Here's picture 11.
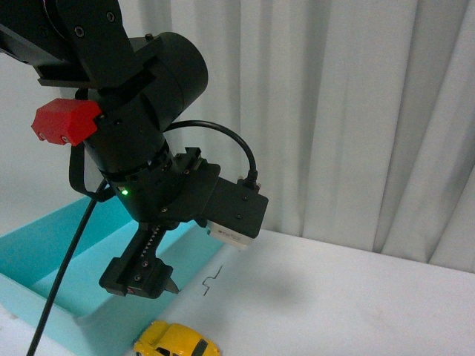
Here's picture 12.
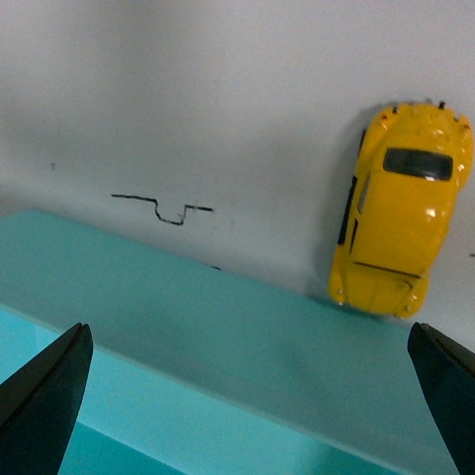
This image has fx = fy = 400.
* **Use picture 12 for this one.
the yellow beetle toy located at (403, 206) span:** 0.10 meters.
